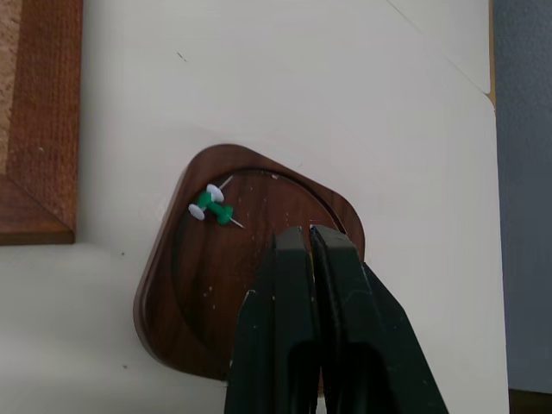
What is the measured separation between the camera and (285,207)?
15.6 cm

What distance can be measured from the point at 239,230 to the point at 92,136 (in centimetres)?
6.6

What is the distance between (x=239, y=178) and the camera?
0.481 feet

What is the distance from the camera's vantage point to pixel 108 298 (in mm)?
111

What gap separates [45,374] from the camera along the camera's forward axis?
97 millimetres

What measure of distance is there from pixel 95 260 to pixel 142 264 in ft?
0.052

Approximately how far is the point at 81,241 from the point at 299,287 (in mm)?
81

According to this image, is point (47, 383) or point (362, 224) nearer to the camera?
point (47, 383)

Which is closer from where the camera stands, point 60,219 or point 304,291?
point 304,291

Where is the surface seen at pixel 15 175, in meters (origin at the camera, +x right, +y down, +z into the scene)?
(-0.076, -0.009, 0.100)

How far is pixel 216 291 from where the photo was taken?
4.98 inches

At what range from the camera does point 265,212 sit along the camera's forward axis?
5.88 inches

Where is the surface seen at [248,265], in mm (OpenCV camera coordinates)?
(-9, 24, 138)

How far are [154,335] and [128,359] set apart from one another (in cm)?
1.2

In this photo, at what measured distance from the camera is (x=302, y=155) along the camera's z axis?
18.4 cm

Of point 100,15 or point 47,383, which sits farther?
point 100,15

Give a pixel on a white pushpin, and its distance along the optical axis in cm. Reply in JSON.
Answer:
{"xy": [197, 211], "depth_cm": 12.8}

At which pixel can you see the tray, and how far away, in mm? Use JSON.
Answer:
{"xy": [176, 293], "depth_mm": 117}

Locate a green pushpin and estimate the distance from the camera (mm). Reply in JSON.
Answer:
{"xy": [217, 210], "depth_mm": 133}

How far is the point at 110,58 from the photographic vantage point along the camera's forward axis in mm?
137
